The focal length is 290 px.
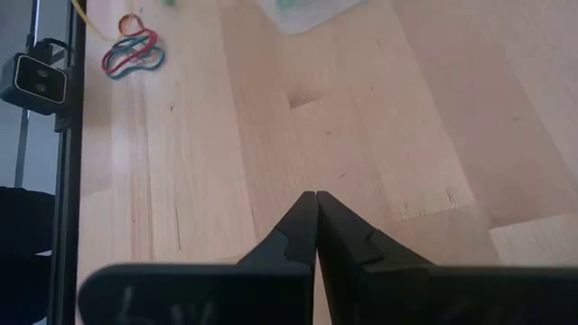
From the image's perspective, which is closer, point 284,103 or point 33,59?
point 284,103

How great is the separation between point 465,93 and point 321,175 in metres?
0.103

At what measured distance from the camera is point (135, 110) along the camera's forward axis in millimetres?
288

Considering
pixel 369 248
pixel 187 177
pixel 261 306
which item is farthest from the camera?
pixel 187 177

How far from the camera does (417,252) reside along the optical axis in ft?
0.555

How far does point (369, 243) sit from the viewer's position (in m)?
0.068

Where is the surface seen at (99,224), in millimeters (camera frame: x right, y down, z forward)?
(-172, 58, 267)

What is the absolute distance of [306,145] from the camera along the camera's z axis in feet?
0.694

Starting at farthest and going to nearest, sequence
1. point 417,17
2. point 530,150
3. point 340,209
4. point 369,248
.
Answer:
point 417,17
point 530,150
point 340,209
point 369,248

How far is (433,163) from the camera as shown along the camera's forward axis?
17.8 centimetres

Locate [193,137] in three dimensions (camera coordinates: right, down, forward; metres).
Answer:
(-0.080, -0.020, 0.252)

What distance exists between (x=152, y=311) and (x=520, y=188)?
0.189 meters

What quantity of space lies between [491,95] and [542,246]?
0.088m

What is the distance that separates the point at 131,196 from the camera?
0.261m

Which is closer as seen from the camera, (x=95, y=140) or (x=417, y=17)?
(x=417, y=17)

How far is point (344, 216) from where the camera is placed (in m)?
0.084

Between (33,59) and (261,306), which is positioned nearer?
(261,306)

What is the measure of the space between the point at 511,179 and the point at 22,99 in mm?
411

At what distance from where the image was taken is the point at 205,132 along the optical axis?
249mm

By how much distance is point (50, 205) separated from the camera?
0.972 ft

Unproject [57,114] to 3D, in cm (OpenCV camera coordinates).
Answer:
(-25.5, -5.2, 32.2)

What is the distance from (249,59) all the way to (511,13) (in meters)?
0.186

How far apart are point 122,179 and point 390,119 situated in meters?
0.239
